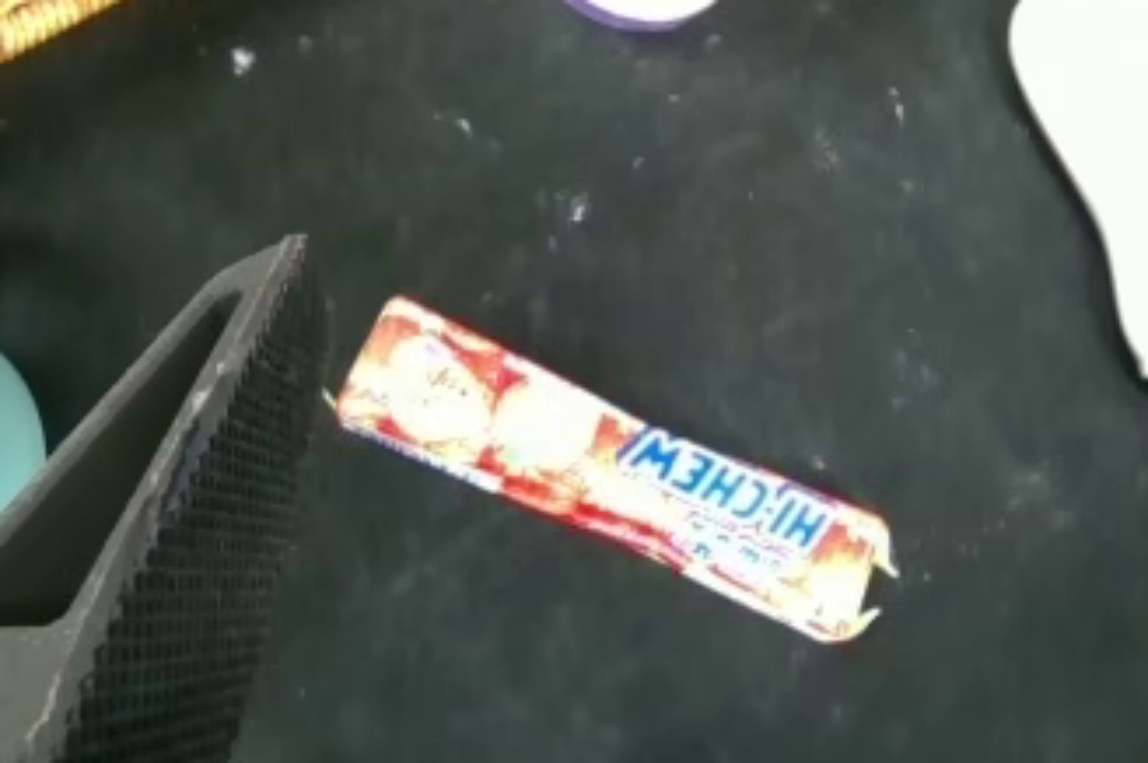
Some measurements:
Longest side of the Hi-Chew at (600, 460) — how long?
126 millimetres
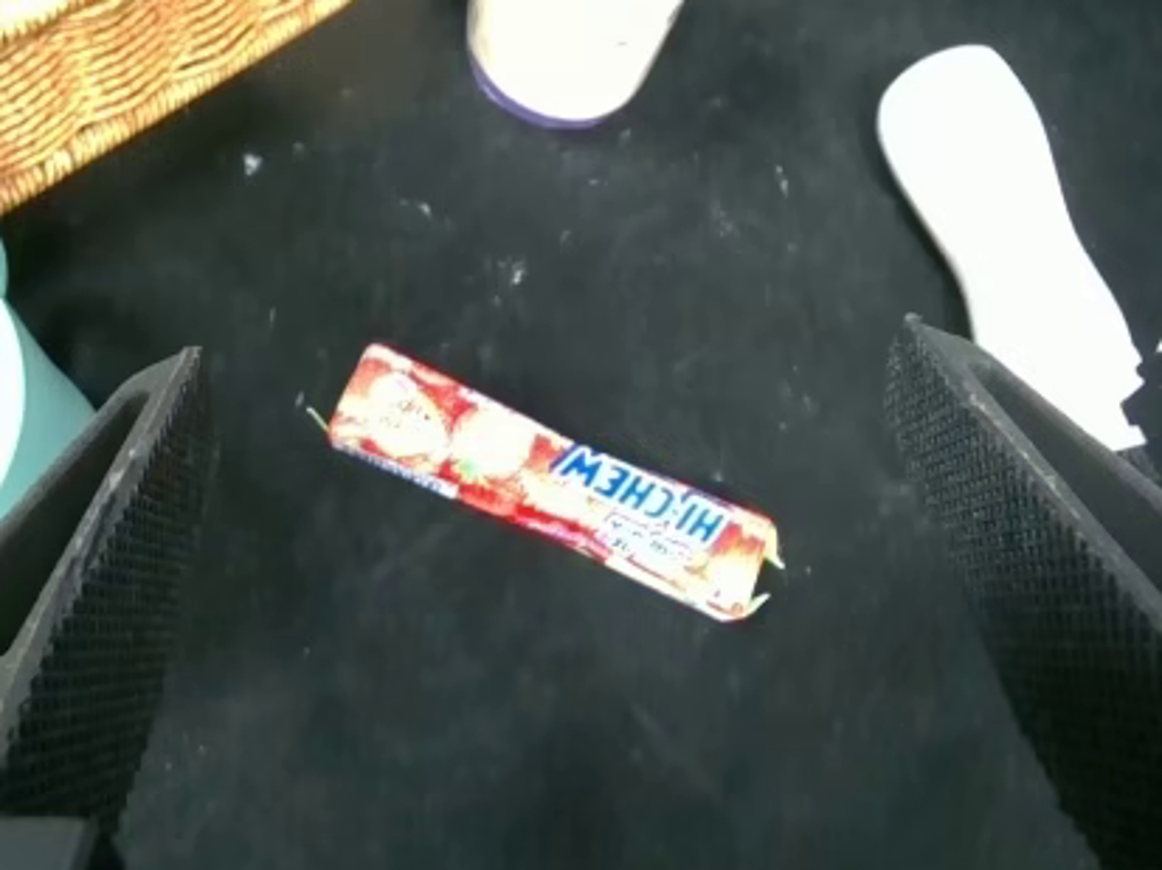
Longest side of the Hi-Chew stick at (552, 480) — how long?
125 millimetres
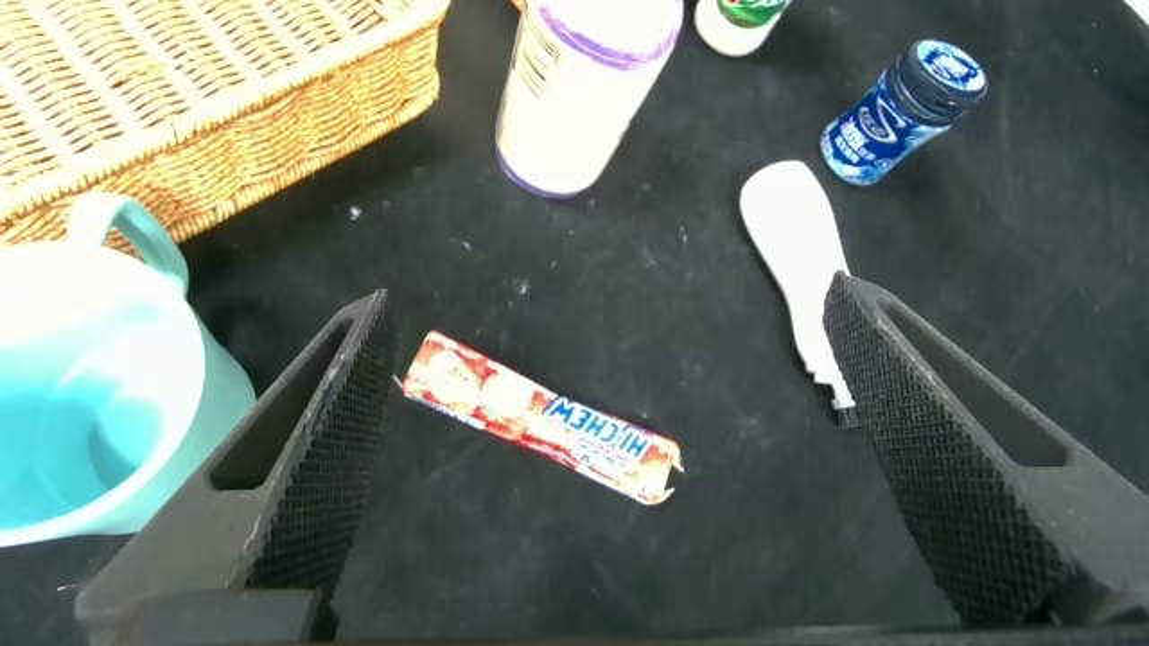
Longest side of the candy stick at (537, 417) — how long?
124 millimetres
